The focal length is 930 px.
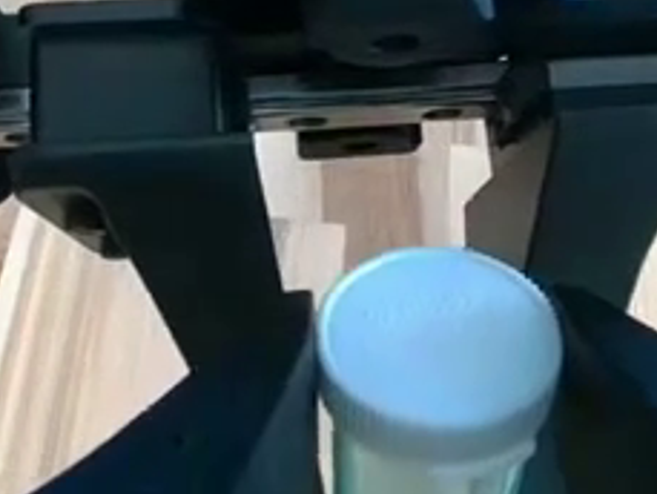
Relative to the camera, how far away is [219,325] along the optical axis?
134mm

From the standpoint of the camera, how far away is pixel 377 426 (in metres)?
0.094

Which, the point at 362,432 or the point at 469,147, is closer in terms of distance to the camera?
the point at 362,432

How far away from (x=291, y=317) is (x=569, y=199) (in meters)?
0.051

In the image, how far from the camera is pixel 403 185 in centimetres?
40.1

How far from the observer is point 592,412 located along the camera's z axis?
0.087m

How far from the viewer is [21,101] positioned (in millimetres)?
118

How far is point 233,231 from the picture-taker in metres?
0.124

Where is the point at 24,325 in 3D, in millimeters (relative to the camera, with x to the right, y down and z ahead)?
(-113, 29, 353)

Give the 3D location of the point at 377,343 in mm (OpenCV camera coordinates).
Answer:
(5, 10, 98)

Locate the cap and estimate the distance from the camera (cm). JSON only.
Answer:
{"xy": [437, 348], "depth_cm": 9.7}

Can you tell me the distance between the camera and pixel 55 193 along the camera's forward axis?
0.117m

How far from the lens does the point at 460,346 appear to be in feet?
0.319

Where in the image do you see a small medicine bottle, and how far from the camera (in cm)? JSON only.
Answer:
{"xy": [428, 412], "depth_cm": 9.2}

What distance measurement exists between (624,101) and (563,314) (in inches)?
1.68

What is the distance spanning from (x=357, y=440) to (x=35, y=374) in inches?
10.67

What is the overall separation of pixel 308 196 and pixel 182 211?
10.76 inches

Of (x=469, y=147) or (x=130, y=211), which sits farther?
(x=469, y=147)
